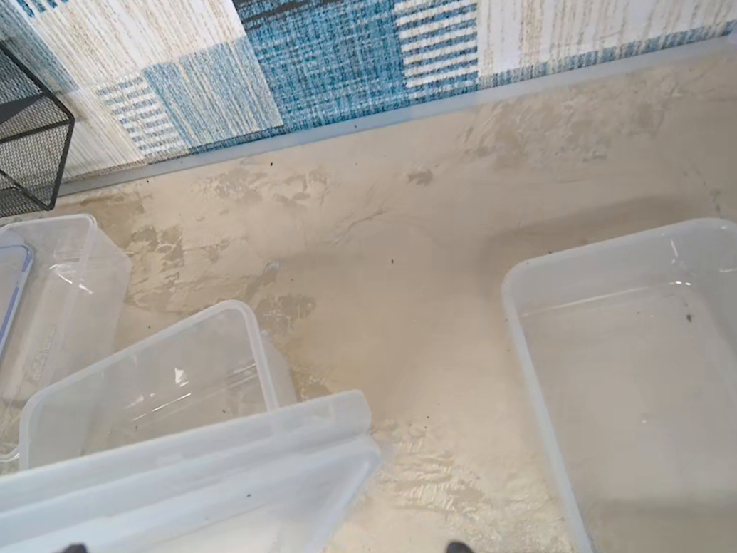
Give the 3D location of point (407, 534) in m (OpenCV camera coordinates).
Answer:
(0.026, 0.180, 0.364)

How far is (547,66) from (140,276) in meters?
0.488

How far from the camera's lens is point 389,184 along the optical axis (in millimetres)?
513

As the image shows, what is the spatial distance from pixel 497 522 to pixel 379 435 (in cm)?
9.9

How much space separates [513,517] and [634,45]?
1.417ft

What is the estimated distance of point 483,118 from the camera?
526 millimetres

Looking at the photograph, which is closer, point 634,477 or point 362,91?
point 634,477

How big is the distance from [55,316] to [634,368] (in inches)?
23.04

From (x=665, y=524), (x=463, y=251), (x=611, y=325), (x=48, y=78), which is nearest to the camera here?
(x=665, y=524)

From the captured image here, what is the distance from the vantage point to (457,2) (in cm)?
49.7

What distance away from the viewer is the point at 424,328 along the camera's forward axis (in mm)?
435

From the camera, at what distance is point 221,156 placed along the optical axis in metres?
0.613

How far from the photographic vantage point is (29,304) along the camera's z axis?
0.543 m

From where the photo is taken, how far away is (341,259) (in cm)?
48.4

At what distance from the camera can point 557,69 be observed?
56.6cm

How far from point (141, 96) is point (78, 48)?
82 millimetres

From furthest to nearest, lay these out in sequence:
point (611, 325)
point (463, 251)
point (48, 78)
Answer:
point (48, 78) → point (463, 251) → point (611, 325)

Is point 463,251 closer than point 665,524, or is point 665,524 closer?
point 665,524

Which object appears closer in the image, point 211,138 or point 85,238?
point 85,238

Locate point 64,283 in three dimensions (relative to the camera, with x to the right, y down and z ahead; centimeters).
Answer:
(-38.6, 0.7, 54.9)

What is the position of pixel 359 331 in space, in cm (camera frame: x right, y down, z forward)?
(-1.1, 4.7, 44.5)

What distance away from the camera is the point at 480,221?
1.555 feet

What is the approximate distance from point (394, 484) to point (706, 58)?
1.459ft
